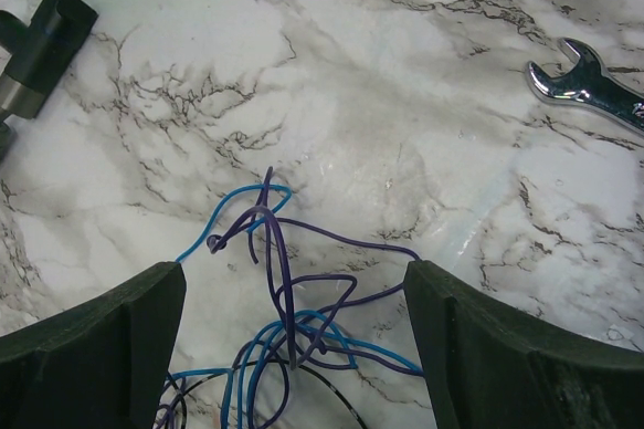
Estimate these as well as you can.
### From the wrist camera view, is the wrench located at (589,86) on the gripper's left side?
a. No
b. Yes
a. No

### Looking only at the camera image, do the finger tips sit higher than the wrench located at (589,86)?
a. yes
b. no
b. no

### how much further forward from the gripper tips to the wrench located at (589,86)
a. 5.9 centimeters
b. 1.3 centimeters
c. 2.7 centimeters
a. 5.9 centimeters

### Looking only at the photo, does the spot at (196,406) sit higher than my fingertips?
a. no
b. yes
a. no

